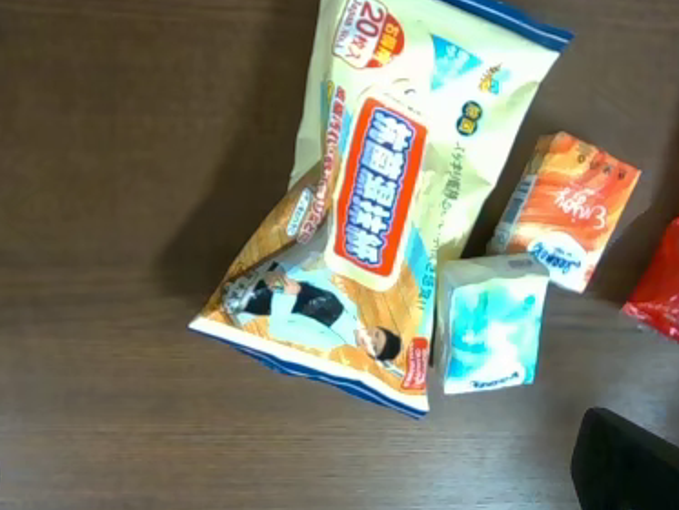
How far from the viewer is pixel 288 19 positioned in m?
0.319

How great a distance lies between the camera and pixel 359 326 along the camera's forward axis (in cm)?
29.6

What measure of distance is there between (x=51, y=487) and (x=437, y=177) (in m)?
0.277

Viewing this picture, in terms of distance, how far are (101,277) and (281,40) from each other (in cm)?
16.4

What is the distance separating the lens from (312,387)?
347 millimetres

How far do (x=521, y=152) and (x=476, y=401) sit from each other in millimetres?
150

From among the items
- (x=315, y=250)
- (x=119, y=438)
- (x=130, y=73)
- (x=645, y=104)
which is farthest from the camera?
(x=645, y=104)

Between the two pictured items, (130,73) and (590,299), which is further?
(590,299)

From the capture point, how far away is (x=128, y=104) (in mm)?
310

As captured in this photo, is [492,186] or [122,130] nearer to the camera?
[122,130]

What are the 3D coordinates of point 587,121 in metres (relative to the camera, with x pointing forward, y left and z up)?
(0.355, -0.144, 0.079)

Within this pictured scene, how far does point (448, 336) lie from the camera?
12.44 inches

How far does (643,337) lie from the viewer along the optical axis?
1.242ft

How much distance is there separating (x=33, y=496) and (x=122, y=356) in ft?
0.318

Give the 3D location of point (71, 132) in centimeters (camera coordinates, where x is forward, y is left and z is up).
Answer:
(30.6, 14.5, 6.6)

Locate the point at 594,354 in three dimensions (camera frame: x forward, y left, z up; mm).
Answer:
(374, -154, -60)

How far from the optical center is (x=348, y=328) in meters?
0.295

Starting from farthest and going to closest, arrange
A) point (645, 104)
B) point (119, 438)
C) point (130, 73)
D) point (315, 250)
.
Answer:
point (645, 104) → point (119, 438) → point (130, 73) → point (315, 250)

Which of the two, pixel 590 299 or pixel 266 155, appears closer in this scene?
pixel 266 155

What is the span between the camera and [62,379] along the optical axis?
321mm

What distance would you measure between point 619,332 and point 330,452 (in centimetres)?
19.0

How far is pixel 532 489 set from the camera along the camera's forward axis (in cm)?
37.9

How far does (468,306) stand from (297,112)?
139mm
